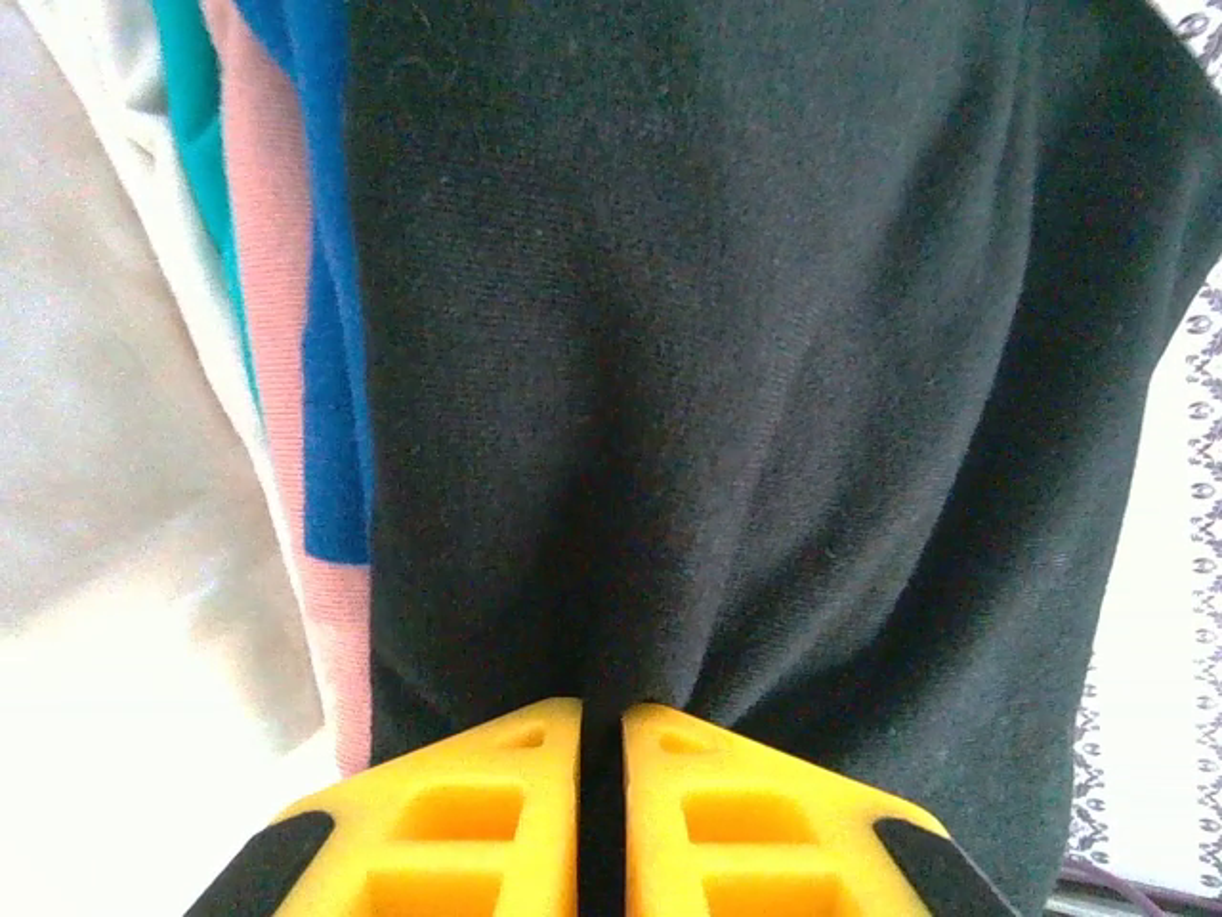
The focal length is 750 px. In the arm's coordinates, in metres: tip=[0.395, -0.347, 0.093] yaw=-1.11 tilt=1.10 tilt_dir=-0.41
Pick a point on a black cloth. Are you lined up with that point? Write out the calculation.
Black cloth: pixel (774, 306)
Spot straight below the gripper: (261, 689)
Gap right in the picture ≈ 0.010 m
Gap up in the picture ≈ 0.056 m
Picture right, in the arm's axes = (cos(yaw), sin(yaw)) = (cos(-1.11), sin(-1.11)) = (0.445, -0.896)
Picture up, in the arm's axes = (-sin(yaw), cos(yaw)) = (0.896, 0.445)
Move = gap right · picture right + gap up · picture up = 0.010 · (0.445, -0.896) + 0.056 · (0.896, 0.445) = (0.055, 0.016) m
Goal = tip + move = (0.395, -0.347) + (0.055, 0.016) = (0.450, -0.331) m
Distance to move = √(0.055² + 0.016²) = 0.057 m
Lined up (within 0.02 m)? 0.057 ≥ 0.02, so no
